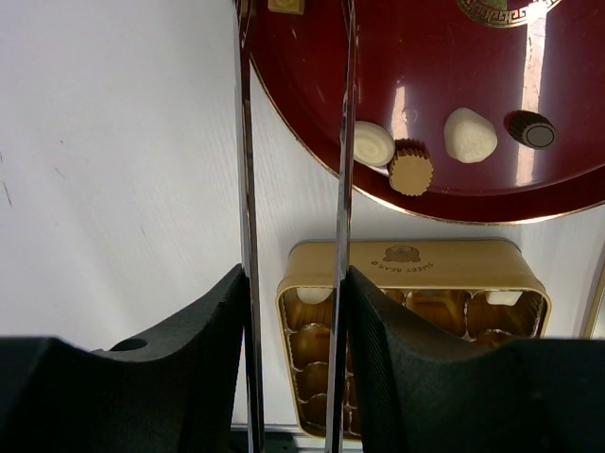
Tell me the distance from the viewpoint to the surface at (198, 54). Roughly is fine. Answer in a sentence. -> From the lens, the surface at (198, 54) is about 10 inches away.
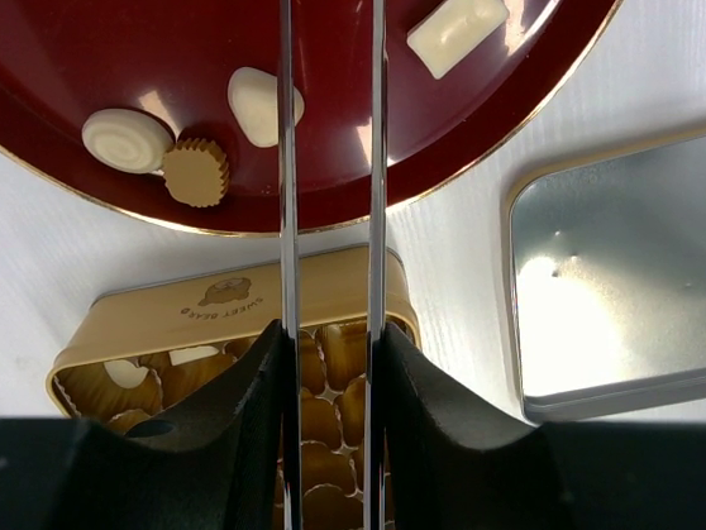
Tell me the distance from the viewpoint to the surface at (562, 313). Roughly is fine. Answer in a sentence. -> From the lens, the surface at (562, 313) is about 12 inches away.
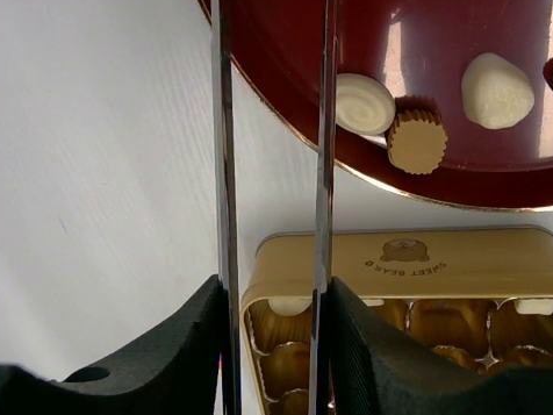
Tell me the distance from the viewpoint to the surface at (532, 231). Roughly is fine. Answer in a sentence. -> From the lens, the surface at (532, 231) is about 10 inches away.
